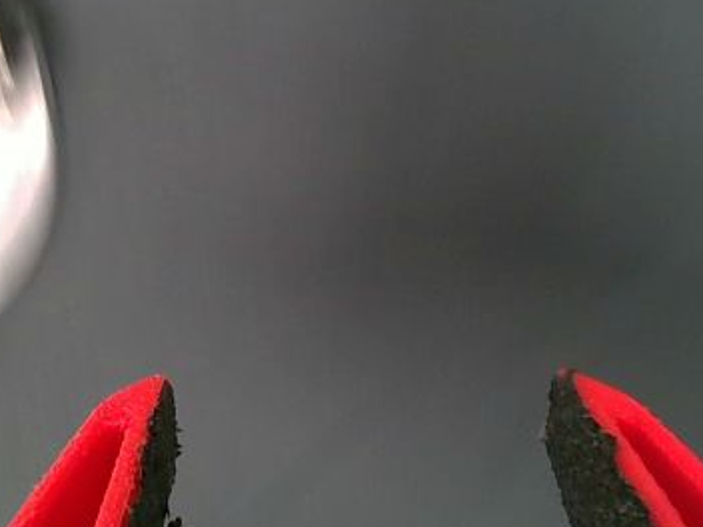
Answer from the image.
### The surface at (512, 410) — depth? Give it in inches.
The surface at (512, 410) sits about 9.7 in away.

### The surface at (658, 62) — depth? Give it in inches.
The surface at (658, 62) sits about 7.9 in away.

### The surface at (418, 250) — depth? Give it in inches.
The surface at (418, 250) sits about 8.6 in away.

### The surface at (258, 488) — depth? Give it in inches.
The surface at (258, 488) sits about 10.0 in away.

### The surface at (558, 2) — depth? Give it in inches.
The surface at (558, 2) sits about 7.5 in away.

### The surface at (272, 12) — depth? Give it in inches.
The surface at (272, 12) sits about 7.3 in away.

